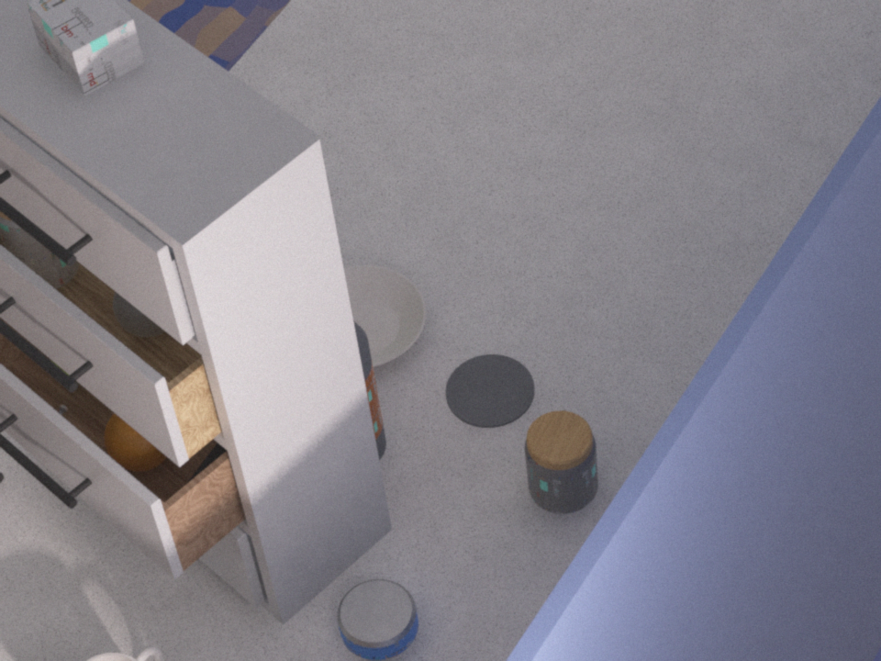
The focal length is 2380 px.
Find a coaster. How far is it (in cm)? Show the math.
Position in the image: (490, 391)
Endpoints: (445, 391), (534, 391)
Span in the image = 534 - 445 = 89 px
True span ≈ 10.3 cm
Depth = focal length · true span / span in the image = 2380 · 10.3 / 89 = 275.4 cm
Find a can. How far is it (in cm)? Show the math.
Position in the image: (377, 620)
Endpoints: (340, 628), (416, 611)
Span in the image = √((416 - 340)² + (628 - 611)²) = 78 px
True span ≈ 8.3 cm
Depth = focal length · true span / span in the image = 2380 · 8.3 / 78 = 253.3 cm
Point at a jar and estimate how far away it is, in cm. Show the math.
Position in the image: (561, 462)
Endpoints: (558, 410), (564, 513)
Span in the image = √((564 - 558)² + (513 - 410)²) = 103 px
True span ≈ 11.6 cm
Depth = focal length · true span / span in the image = 2380 · 11.6 / 103 = 268.0 cm
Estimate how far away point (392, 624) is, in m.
2.520
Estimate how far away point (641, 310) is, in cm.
279.8
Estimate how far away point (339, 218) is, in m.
2.929
